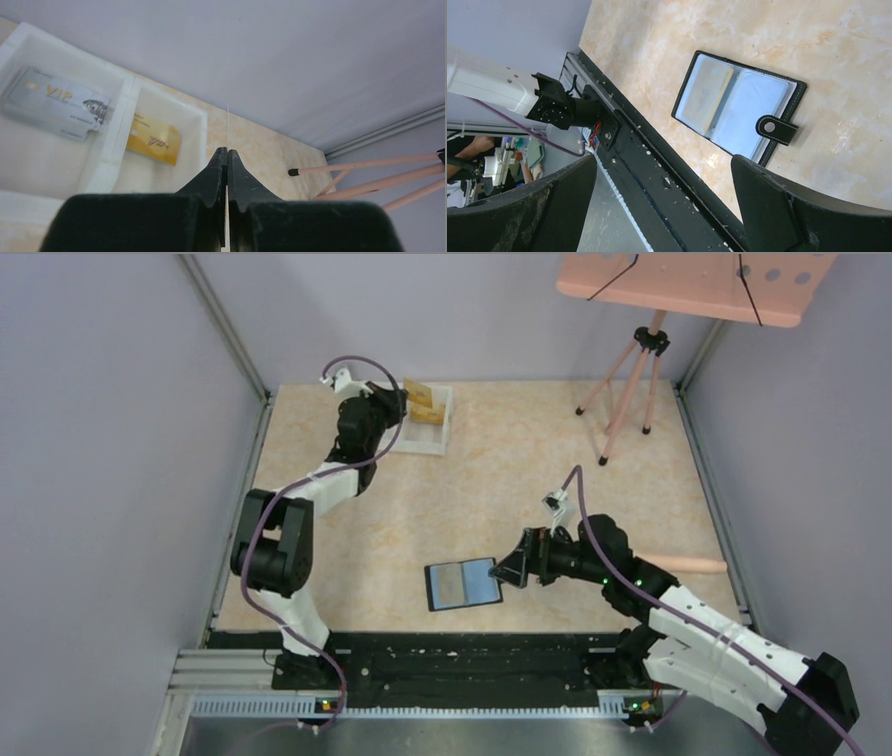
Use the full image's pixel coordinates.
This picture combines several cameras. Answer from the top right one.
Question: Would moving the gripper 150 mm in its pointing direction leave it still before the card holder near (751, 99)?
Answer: no

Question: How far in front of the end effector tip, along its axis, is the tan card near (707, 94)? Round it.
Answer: around 14 cm

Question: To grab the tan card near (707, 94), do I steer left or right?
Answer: right

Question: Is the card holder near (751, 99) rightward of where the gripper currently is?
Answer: yes

